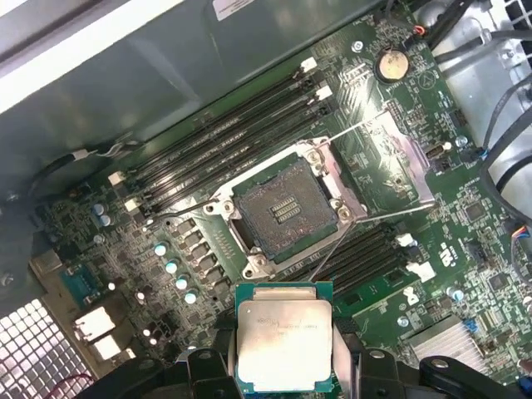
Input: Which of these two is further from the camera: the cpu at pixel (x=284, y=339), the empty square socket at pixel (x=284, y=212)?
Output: The more distant is the empty square socket.
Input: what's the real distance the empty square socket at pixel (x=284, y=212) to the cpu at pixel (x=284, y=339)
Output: Looks like 11.1 centimeters.
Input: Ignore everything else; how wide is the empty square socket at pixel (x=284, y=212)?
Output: About 5.9 centimeters.
